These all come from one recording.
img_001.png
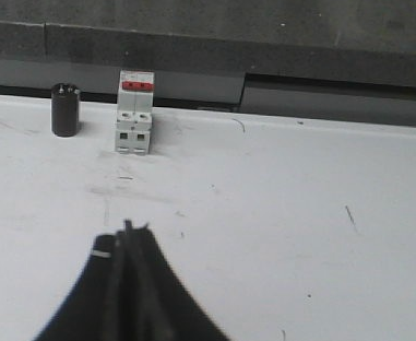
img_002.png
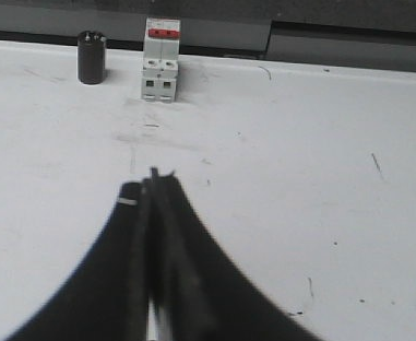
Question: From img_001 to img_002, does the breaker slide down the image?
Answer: no

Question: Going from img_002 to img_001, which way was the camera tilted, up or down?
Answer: up

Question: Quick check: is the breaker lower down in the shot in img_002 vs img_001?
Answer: no

